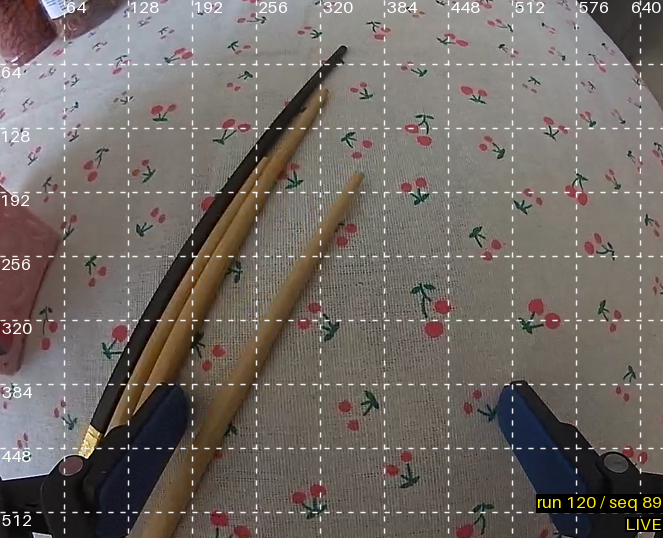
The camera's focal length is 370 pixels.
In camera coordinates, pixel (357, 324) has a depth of 12 cm.
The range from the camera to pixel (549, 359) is 11 cm.
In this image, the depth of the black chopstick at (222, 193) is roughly 13 cm.
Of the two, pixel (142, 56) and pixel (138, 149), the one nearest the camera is pixel (138, 149).
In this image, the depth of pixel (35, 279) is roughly 12 cm.
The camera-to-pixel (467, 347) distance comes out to 11 cm.
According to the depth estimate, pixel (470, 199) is 13 cm from the camera.
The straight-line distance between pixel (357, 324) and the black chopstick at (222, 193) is 7 cm.
